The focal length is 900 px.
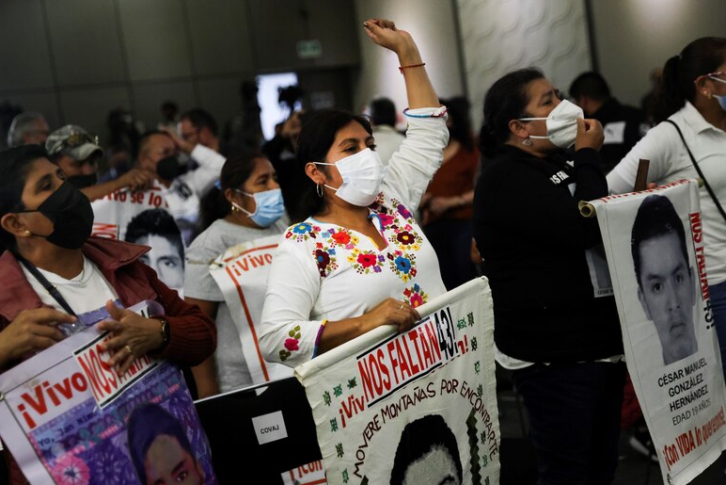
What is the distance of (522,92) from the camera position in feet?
9.31

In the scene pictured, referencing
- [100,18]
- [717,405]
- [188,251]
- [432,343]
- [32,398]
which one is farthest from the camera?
[100,18]

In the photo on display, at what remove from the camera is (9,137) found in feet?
19.3

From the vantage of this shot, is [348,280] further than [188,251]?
No

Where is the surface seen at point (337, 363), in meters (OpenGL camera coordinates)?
(-0.06, -0.28, -2.09)

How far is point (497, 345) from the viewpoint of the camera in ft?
9.31

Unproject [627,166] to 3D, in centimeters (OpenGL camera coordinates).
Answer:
(92, 27, -313)

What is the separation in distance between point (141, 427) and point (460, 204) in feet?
12.8

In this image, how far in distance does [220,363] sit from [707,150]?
6.37ft

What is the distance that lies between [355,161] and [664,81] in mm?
1507

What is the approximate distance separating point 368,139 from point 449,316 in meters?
0.59

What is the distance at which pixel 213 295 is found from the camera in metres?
3.43

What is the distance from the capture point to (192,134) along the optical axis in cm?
635

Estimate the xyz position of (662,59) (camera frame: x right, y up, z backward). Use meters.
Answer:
(2.91, 1.77, -8.73)

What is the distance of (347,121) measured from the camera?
2598mm

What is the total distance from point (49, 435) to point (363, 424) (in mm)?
722

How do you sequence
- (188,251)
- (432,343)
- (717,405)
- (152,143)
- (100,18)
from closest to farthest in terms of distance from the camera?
(432,343) → (717,405) → (188,251) → (152,143) → (100,18)

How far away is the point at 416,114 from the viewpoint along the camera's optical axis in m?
2.81

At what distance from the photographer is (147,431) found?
2.00 metres

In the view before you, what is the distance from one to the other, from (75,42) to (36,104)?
99 cm

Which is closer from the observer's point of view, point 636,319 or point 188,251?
point 636,319

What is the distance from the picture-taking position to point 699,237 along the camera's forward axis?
115 inches

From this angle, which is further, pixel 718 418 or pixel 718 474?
pixel 718 474
